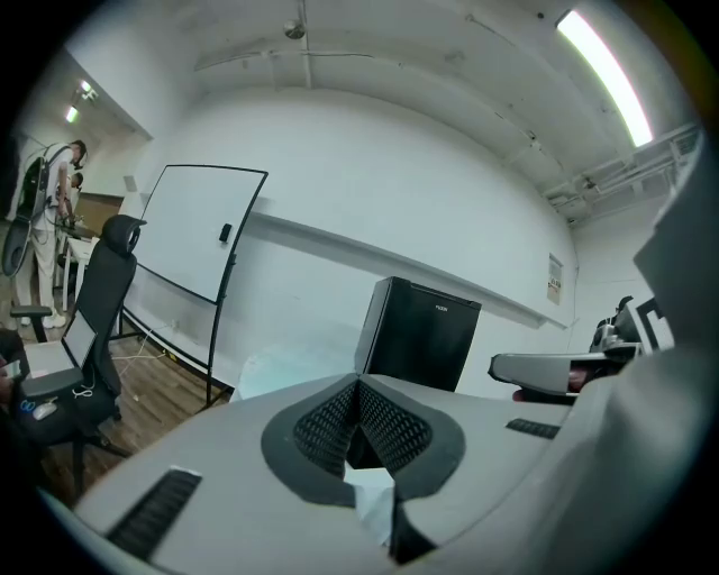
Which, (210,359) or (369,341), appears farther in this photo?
(210,359)

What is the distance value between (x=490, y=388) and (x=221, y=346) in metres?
2.498

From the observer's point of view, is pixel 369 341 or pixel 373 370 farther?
pixel 369 341

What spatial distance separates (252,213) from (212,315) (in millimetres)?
845

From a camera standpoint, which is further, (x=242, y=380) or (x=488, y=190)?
(x=488, y=190)

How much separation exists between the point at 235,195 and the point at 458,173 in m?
1.750

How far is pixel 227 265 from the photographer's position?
2.774ft

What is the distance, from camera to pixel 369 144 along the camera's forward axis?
1.114 metres

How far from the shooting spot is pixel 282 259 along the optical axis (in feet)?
3.846

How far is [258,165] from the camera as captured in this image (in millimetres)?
1022

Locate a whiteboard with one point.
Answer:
[197, 242]

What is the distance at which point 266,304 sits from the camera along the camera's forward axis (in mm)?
1150

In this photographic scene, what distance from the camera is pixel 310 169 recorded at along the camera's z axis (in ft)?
3.485

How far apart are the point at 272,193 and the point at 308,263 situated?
0.572 metres

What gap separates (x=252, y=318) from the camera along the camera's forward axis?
1.135m

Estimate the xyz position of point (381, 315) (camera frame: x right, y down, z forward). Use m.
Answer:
(0.079, 0.099, 0.603)

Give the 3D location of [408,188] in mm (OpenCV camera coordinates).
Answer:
(365, -749, 1134)

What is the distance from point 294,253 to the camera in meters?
1.182
